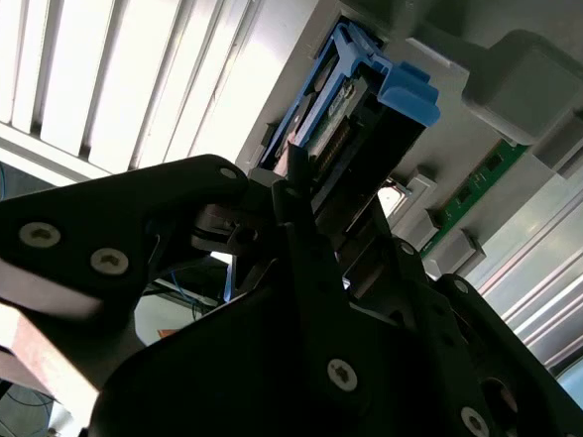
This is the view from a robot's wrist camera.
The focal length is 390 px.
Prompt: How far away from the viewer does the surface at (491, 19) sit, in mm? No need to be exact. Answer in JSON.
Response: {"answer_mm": 235}

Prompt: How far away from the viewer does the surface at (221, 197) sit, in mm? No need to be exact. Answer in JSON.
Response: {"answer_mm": 104}

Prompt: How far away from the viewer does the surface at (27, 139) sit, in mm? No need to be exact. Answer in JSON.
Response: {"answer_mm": 312}

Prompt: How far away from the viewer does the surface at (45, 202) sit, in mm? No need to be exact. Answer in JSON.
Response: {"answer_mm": 75}

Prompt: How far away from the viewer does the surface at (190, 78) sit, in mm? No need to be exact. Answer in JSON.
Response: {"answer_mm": 276}

